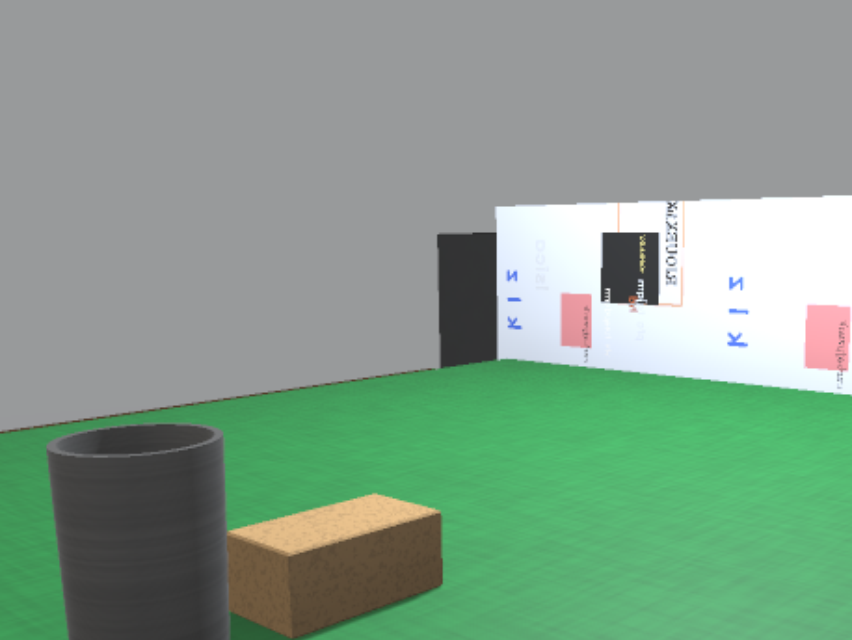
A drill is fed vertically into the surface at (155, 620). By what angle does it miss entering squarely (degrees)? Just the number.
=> 88
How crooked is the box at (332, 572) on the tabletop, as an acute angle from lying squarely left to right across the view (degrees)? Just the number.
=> 43
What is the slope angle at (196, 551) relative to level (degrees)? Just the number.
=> 88
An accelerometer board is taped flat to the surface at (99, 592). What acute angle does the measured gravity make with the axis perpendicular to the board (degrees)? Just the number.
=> 88
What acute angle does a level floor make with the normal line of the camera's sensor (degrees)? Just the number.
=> 5
